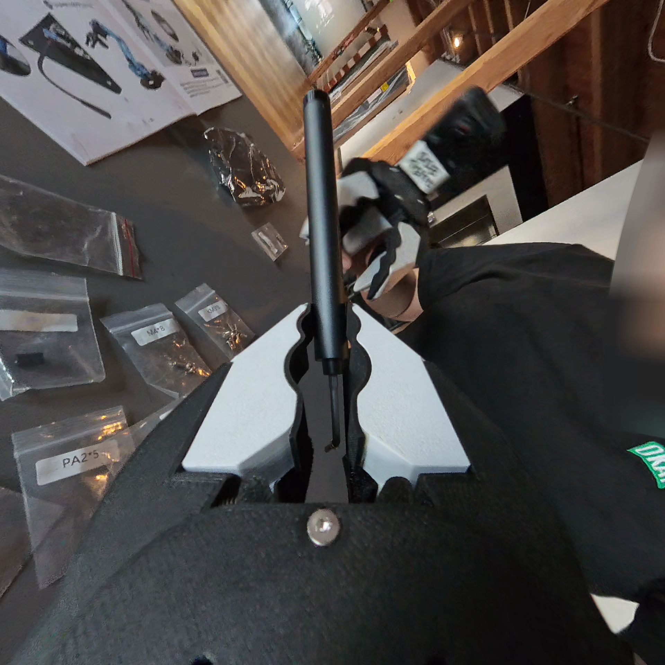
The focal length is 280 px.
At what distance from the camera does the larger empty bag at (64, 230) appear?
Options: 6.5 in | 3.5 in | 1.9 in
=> 6.5 in
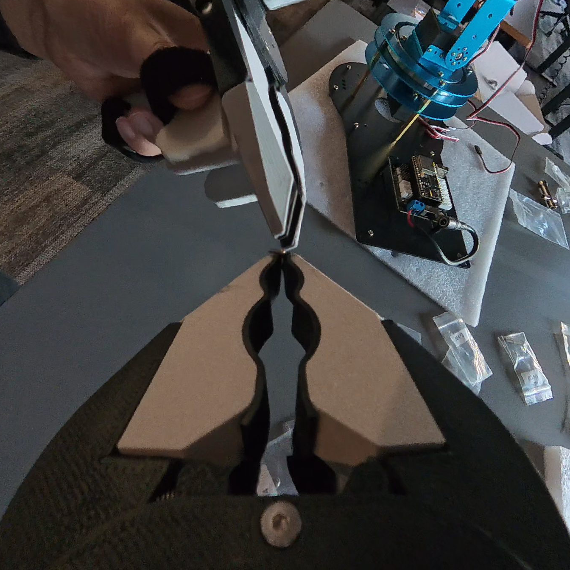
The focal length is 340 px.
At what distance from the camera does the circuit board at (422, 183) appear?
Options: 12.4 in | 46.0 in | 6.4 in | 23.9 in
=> 12.4 in
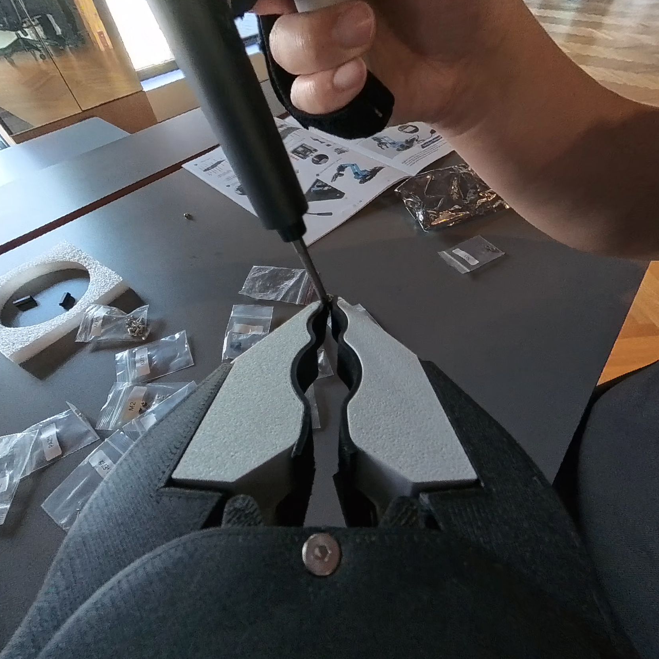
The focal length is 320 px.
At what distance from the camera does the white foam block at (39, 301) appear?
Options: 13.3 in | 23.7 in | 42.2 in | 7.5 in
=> 13.3 in
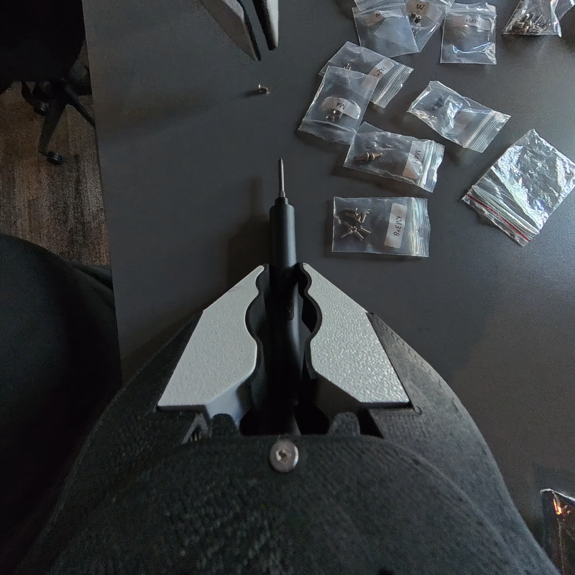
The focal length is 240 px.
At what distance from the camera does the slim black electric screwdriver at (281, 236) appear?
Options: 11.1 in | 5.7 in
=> 5.7 in
